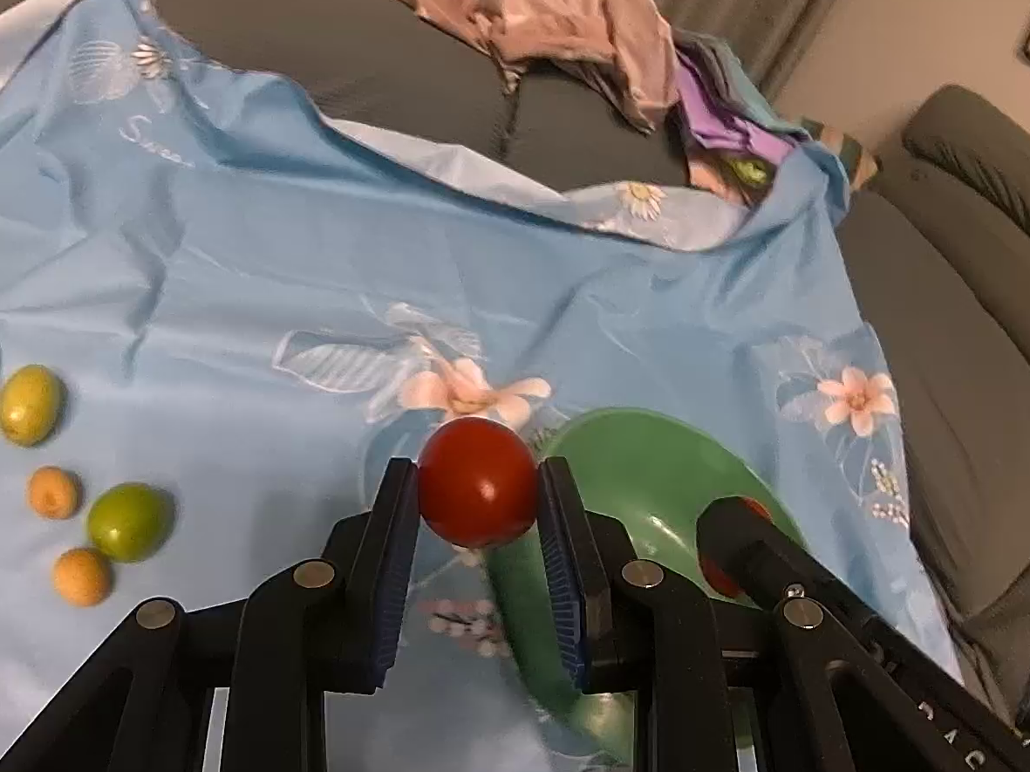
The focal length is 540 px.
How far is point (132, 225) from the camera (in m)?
0.314
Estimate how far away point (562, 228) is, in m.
0.622
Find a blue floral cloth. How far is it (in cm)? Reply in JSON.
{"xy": [261, 297], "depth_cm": 35.3}
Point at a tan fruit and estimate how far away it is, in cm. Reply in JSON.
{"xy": [82, 577], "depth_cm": 16.2}
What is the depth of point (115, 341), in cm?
24.9
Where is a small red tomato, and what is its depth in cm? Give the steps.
Location: (474, 467)
Opposite edges: (477, 417), (477, 546)
Apparent span = 546 - 417 = 129 px
Physical span ~ 3.0 cm
Distance from the camera = focal length * physical span / apparent span = 540 * 3.0 / 129 = 12.6 cm
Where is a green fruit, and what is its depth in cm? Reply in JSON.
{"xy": [130, 522], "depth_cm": 18.9}
